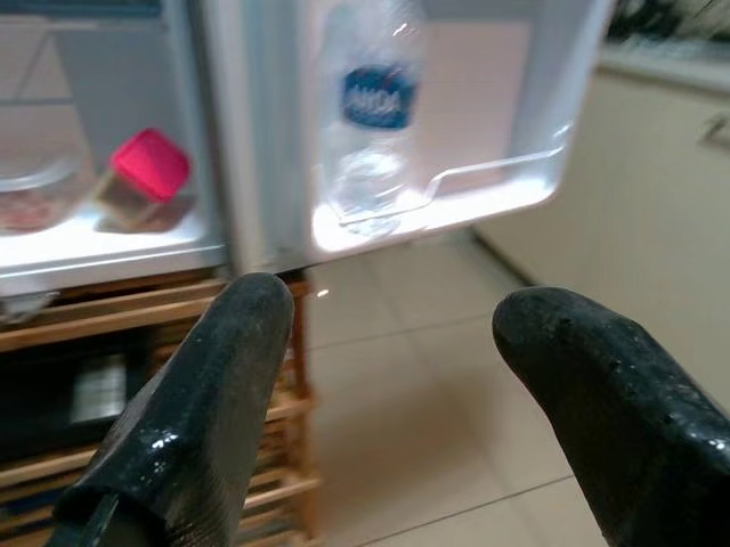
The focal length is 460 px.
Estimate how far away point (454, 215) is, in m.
0.418
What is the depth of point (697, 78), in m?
0.911
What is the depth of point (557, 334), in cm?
8.0
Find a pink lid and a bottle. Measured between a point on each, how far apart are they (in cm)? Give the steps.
Pink lid: at (148, 160), depth ≈ 42.7 cm
Bottle: at (383, 42), depth ≈ 29.7 cm
Gap in the image plane ≈ 22.0 cm
Depth gap = 42.7 − 29.7 = 13.0 cm
Total distance = √(gap in the image plane² + depth gap²) = √(22.0² + 13.0²) = 25.6 cm
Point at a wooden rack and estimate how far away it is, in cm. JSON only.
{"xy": [165, 304], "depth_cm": 42.0}
